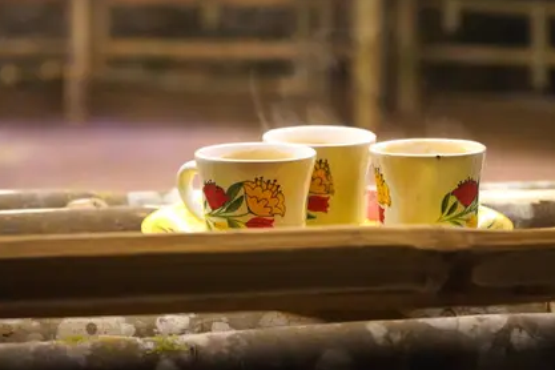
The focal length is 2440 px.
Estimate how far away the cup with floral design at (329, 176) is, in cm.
179.7
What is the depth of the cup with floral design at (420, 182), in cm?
175.9
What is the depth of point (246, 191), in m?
1.734
